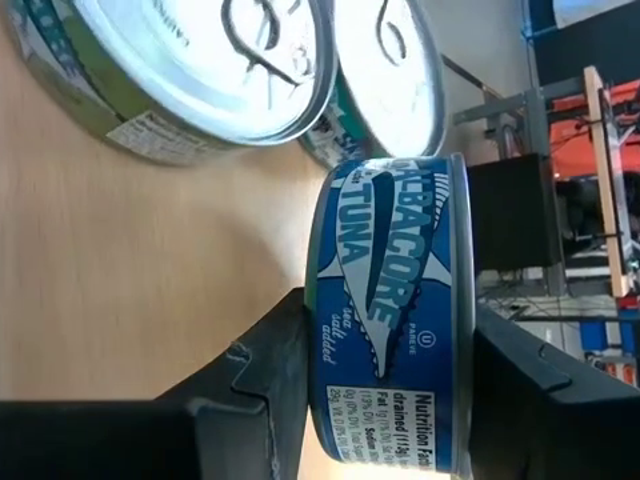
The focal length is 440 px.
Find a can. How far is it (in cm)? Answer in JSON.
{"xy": [194, 80], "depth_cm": 9.9}
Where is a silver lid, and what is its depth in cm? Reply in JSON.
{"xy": [230, 59], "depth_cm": 11.0}
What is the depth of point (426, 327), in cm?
8.2
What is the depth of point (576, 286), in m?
2.51
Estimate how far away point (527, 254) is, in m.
2.24
